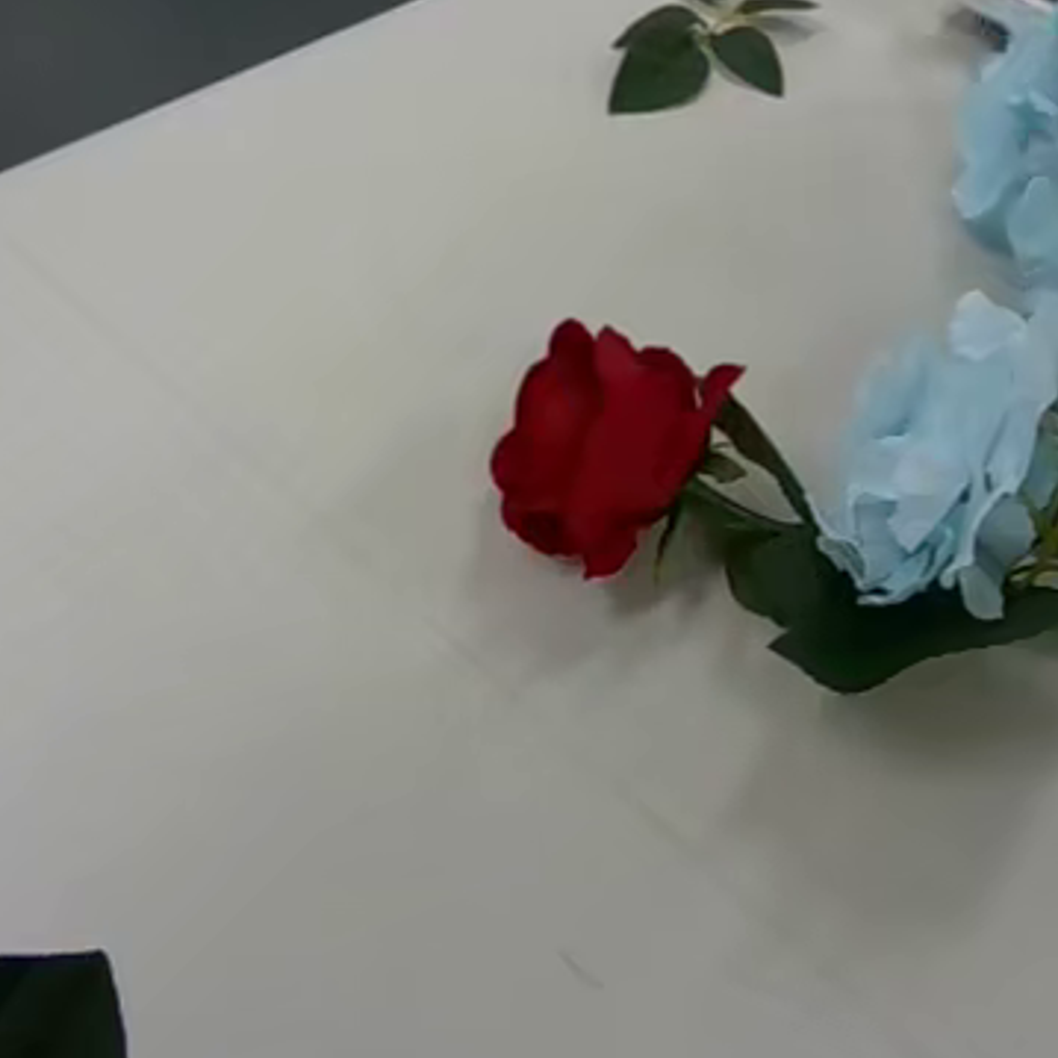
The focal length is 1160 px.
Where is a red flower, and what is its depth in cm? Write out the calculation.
Pixel: (605, 443)
Opposite edges: (554, 558), (644, 349)
Span in pixels = √((644 - 554)² + (558 - 349)²) = 228 px
Physical span ≈ 7.8 cm
Distance from the camera = focal length × physical span / span in pixels = 1160 × 7.8 / 228 = 39.7 cm
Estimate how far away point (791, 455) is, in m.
0.454
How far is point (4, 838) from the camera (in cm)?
32.3
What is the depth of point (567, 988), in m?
0.317
